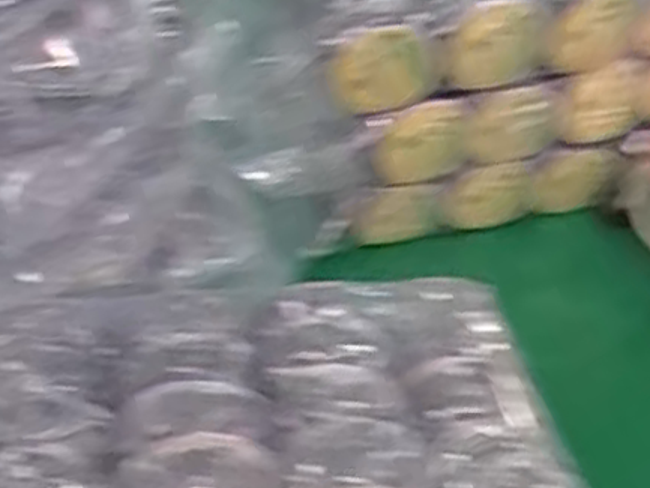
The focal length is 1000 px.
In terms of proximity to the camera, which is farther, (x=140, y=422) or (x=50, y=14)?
(x=50, y=14)

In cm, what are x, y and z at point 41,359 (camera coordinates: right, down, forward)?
(-32.0, 13.0, 112.4)

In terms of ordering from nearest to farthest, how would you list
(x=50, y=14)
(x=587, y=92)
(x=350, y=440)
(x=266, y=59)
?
(x=350, y=440) → (x=50, y=14) → (x=266, y=59) → (x=587, y=92)

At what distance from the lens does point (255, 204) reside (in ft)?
4.986

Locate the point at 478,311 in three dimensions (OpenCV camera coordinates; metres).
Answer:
(0.192, 0.084, 1.256)

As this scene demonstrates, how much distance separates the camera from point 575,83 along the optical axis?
155.5cm

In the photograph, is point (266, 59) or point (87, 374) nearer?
point (87, 374)

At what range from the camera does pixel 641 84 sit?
1618 mm

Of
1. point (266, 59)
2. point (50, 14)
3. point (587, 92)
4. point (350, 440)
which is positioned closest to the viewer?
point (350, 440)

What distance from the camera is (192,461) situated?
1.051m

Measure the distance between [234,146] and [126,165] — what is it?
0.522ft

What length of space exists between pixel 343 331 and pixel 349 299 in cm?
4.1

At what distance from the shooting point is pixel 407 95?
1463 millimetres

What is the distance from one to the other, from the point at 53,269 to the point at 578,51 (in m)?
0.836

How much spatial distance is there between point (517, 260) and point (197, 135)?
0.624 metres

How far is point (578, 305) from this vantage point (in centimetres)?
167.2

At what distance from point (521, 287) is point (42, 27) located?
2.932 ft

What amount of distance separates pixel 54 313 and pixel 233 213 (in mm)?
402

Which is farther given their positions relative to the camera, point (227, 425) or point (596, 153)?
point (596, 153)

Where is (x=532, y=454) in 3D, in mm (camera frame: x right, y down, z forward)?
(224, 227, 1095)

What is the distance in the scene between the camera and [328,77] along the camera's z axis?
1402 mm

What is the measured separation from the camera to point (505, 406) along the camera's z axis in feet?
3.714

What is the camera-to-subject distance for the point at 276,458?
106.6 centimetres
